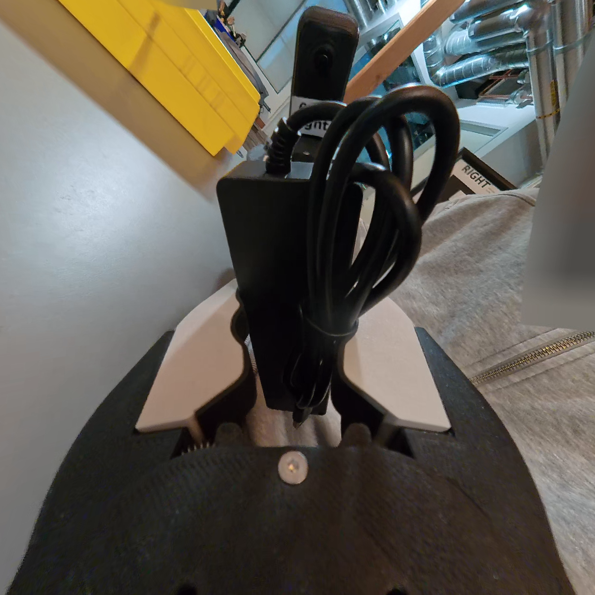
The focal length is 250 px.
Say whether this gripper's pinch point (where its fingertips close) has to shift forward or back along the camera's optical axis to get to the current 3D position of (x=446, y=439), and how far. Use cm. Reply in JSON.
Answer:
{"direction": "back", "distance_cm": 8.6}

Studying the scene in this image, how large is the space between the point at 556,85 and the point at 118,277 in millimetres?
3252

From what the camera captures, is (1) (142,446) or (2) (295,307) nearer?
(1) (142,446)

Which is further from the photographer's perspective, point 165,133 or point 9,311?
point 165,133

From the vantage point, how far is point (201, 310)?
0.100 meters

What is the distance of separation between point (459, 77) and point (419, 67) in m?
0.697

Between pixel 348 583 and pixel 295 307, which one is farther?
pixel 295 307

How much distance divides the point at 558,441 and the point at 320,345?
0.660 feet

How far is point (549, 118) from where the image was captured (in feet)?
6.910

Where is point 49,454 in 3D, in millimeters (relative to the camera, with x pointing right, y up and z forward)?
(-92, -58, 93)

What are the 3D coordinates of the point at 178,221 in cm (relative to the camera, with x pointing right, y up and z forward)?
(-11.1, 7.1, 23.3)

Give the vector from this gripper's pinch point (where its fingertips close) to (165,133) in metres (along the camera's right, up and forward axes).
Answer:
(-0.164, 0.197, 0.169)

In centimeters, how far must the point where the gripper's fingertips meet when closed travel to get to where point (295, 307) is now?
4.4

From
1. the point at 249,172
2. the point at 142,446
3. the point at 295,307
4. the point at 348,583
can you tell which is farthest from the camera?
the point at 295,307

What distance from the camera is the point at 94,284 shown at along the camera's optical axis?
14.0cm

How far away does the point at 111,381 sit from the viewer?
12.1cm

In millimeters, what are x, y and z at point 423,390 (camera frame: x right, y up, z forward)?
(35, -26, 69)

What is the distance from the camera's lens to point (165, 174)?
259 mm

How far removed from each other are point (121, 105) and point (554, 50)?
2932 millimetres

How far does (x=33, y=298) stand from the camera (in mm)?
115

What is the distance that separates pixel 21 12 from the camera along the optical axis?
21.9 centimetres

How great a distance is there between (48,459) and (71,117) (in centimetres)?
24.5

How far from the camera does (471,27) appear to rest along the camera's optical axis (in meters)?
2.245

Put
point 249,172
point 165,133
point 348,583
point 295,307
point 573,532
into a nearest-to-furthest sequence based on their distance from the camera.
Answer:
1. point 348,583
2. point 249,172
3. point 295,307
4. point 573,532
5. point 165,133

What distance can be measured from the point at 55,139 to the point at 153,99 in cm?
23.1

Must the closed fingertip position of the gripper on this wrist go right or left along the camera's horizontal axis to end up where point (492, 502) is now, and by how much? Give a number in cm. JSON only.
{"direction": "right", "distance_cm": 3.9}

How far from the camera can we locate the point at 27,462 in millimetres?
88
